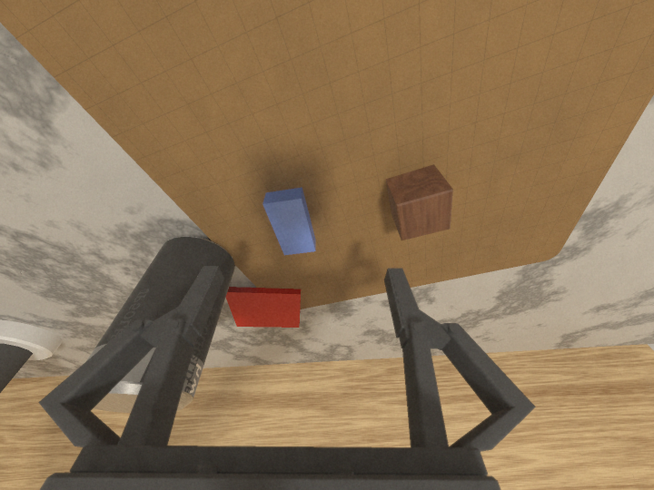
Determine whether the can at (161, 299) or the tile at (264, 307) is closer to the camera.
The can
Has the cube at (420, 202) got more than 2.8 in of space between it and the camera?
Yes
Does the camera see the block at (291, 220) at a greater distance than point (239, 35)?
Yes
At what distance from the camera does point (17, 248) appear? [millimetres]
215 mm
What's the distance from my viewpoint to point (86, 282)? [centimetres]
25.5 cm
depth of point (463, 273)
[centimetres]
26.1 cm
